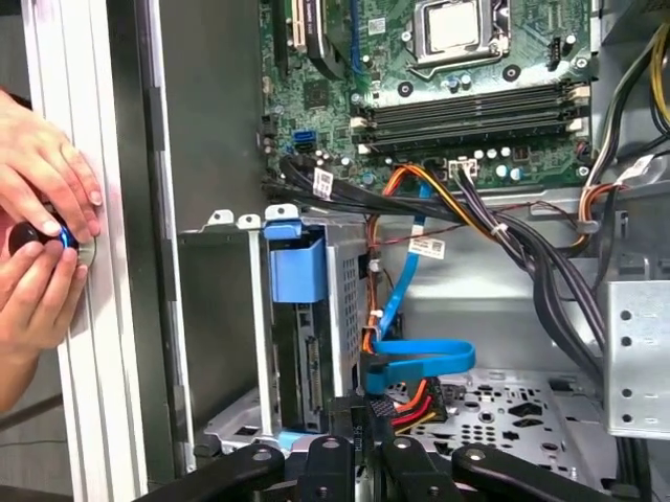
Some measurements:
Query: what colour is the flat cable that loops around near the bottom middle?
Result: it's bright blue.
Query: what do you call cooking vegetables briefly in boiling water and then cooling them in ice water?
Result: blanching
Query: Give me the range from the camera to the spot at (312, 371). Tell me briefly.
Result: I'd say 0.210m.
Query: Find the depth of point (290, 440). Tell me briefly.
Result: About 0.205m from the camera.
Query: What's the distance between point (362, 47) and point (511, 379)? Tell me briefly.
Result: Roughly 0.285m.
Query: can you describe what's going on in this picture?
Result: it's a view into an open desktop computer case, with a motherboard at the top and bundles of cables running across the middle. a person's hands are holding a small dark object on the left, and black gripper parts poke in from the bottom.
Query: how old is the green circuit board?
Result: i can't tell its age from the photo.
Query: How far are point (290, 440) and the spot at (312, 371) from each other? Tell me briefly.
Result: ~0.035m
